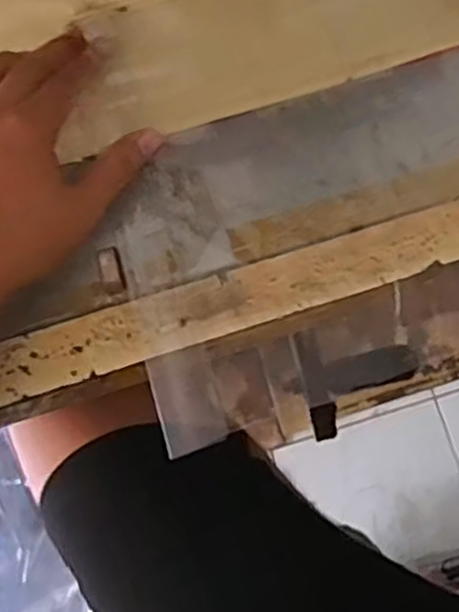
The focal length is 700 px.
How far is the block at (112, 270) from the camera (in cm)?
36.8
